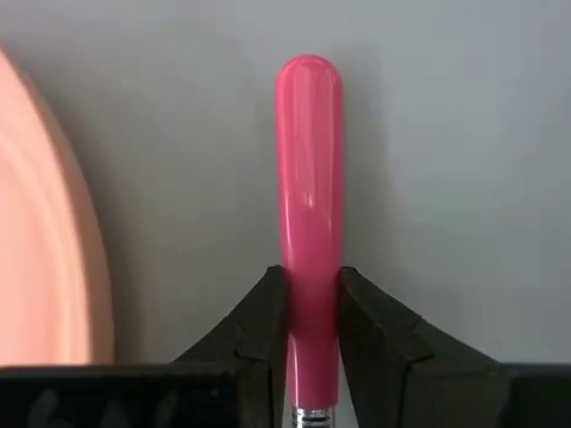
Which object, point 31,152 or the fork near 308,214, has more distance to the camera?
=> Point 31,152
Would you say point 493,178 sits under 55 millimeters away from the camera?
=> No
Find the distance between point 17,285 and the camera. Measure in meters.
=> Approx. 0.145 meters
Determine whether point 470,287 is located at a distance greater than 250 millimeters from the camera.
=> No
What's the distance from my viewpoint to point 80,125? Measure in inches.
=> Approx. 5.8 inches
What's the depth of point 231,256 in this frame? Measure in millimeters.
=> Approx. 133 millimeters
